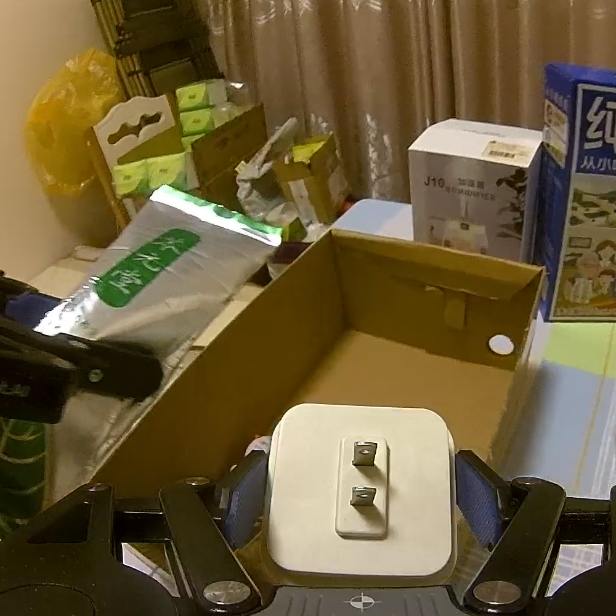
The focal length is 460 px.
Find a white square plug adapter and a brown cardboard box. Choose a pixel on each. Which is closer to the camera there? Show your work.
White square plug adapter: pixel (360, 483), depth ≈ 12.0 cm
Brown cardboard box: pixel (316, 185), depth ≈ 110.3 cm
Comparison: 12.0 < 110.3
Closer to the camera: white square plug adapter
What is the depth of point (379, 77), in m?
1.394
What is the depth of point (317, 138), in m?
1.170
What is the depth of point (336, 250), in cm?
45.5
